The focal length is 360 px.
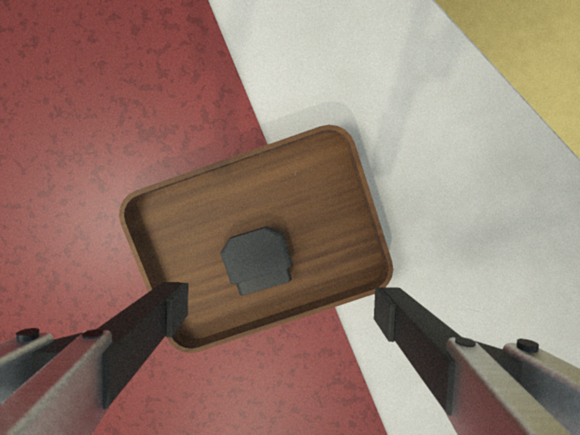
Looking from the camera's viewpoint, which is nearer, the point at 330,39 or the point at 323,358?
the point at 330,39

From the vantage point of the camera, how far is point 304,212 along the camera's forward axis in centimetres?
20.1

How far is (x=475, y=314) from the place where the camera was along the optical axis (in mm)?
213

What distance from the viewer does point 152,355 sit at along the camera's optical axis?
21.4 cm

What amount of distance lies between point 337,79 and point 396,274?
0.114 m

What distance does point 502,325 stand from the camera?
0.700 ft

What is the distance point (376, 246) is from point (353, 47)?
109 mm

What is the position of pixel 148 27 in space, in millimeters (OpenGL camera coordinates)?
(-75, 100, -192)

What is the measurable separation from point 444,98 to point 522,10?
0.985m

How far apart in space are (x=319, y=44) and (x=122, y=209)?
0.136 m

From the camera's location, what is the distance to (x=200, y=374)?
0.215 meters

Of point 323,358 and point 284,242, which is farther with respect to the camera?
point 323,358

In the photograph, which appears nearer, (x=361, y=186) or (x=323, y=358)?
(x=361, y=186)

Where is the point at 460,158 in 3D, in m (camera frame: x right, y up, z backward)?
(0.095, 0.033, -0.202)

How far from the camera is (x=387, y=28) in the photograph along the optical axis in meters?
0.194

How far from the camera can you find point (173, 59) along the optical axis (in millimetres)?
194

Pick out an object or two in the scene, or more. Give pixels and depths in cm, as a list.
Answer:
- plug (257, 260): 19.3 cm
- tray (250, 197): 20.0 cm

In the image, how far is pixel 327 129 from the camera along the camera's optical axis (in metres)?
0.184
